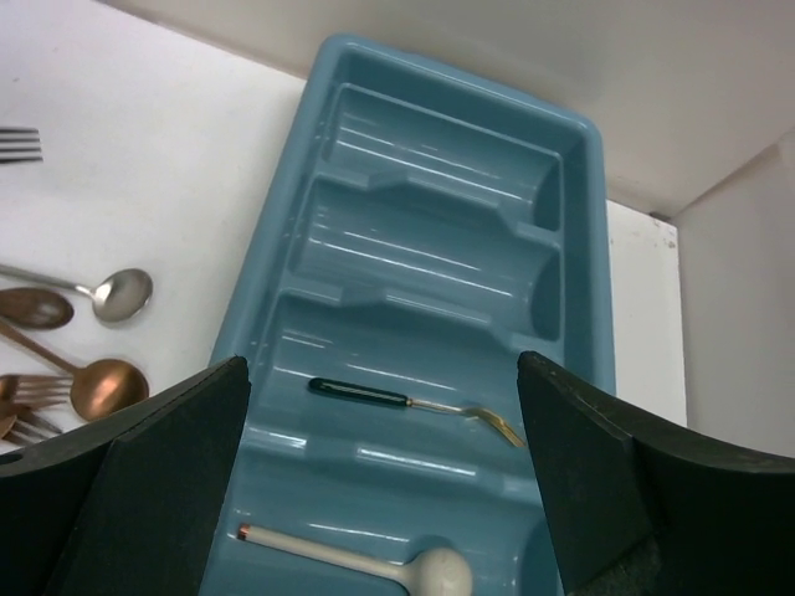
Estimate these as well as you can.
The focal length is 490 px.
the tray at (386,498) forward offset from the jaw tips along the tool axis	43mm.
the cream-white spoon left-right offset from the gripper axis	33mm right.
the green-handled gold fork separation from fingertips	278mm.
